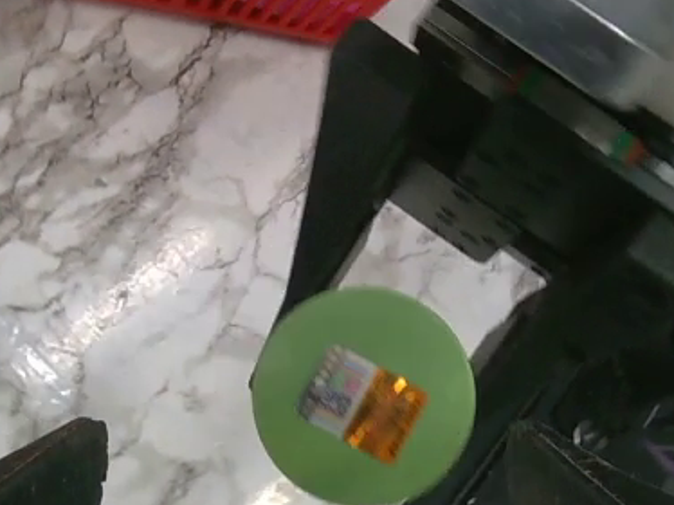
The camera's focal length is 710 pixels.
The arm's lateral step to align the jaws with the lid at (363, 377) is 1.3 cm right.
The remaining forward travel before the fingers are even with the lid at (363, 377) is 1.2 cm.
